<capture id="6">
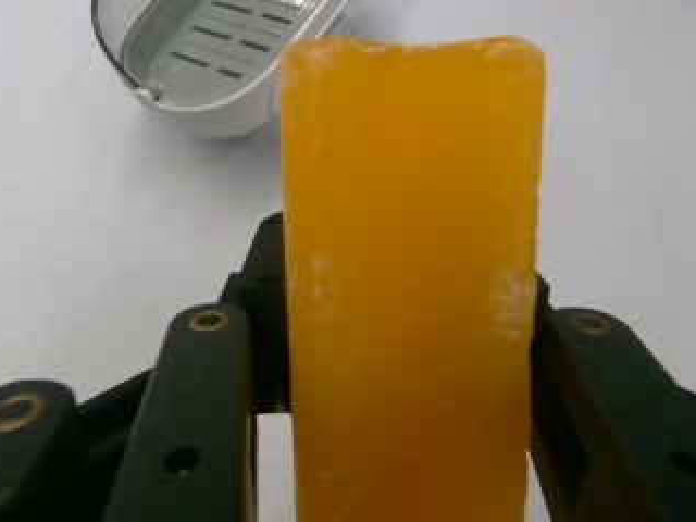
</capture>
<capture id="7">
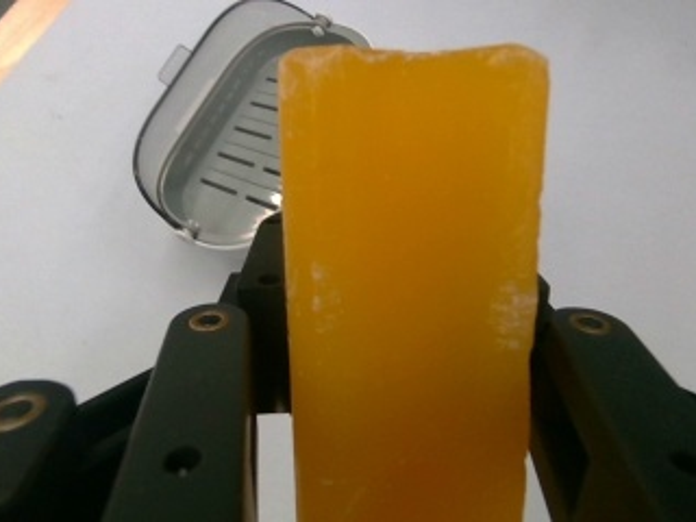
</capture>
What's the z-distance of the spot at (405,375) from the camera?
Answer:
Approximately 2.8 inches.
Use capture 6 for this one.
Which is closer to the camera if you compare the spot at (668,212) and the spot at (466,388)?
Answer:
the spot at (466,388)
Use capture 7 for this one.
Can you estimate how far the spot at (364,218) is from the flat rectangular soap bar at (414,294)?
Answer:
0.5 inches or so.
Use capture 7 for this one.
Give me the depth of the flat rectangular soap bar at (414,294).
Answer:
2.8 inches, roughly.
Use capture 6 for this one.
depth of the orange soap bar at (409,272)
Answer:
It's roughly 2.7 inches from the lens.
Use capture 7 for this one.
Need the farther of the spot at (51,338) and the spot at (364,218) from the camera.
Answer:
The farther one is the spot at (51,338).
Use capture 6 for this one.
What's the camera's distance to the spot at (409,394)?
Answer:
Looks like 2.9 inches.
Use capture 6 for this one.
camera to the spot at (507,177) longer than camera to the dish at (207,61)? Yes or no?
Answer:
no
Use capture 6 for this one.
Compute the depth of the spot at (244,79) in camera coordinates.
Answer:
Looks like 7.5 inches.
